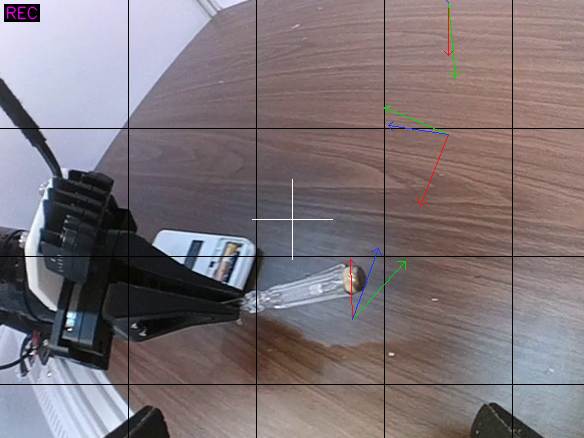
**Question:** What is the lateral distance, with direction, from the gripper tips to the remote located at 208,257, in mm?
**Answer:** 93mm left.

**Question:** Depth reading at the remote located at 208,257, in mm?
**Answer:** 301mm.

